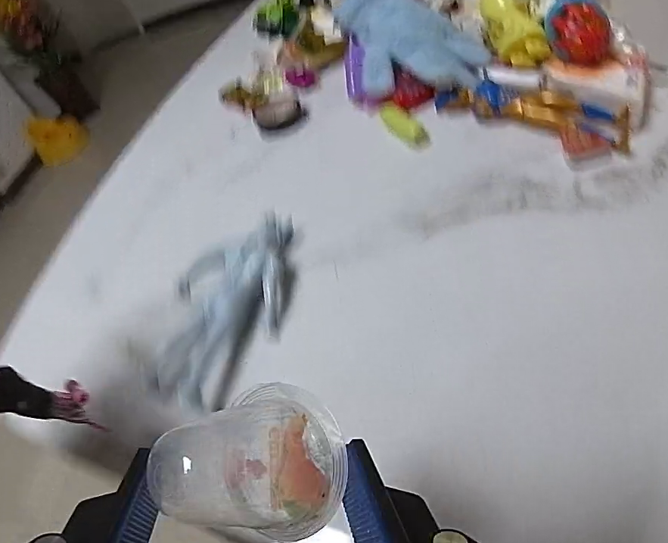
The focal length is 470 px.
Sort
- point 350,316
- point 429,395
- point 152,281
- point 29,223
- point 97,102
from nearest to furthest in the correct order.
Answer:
point 429,395 < point 350,316 < point 152,281 < point 29,223 < point 97,102

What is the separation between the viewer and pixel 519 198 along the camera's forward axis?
31.3cm

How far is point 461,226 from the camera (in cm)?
30.9

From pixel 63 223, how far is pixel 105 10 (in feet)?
8.855

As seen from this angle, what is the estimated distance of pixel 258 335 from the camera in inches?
11.56

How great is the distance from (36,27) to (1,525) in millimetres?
2630

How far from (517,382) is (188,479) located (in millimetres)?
186

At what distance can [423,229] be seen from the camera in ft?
1.035

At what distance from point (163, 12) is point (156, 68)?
1089 mm

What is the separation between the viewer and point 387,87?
39.0cm

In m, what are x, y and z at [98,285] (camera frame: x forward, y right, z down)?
(0.370, -0.203, 0.008)

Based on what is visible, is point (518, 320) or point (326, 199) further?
point (326, 199)

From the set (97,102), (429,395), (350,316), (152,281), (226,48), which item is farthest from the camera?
(97,102)

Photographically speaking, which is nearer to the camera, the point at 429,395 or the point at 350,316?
the point at 429,395

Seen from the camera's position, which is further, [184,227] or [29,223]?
[29,223]

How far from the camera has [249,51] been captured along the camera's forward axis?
0.599 meters

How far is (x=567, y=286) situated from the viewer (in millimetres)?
261

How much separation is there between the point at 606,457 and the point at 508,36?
34.1 cm

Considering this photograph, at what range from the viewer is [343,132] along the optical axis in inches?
16.02

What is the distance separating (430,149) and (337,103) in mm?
124

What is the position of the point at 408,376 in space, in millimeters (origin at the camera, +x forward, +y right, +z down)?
(251, 42, 57)

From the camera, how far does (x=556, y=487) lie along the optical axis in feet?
0.634

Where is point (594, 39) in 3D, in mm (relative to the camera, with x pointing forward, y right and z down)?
(312, 225, -200)
